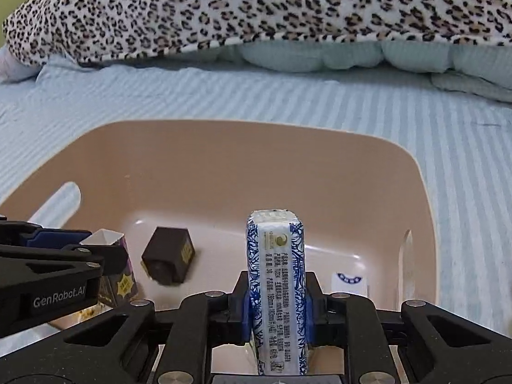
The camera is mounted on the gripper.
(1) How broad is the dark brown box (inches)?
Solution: 1.7
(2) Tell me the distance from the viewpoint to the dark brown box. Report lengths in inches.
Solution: 10.9
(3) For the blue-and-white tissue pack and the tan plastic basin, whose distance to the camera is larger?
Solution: tan plastic basin
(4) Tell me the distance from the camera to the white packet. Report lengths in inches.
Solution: 10.7
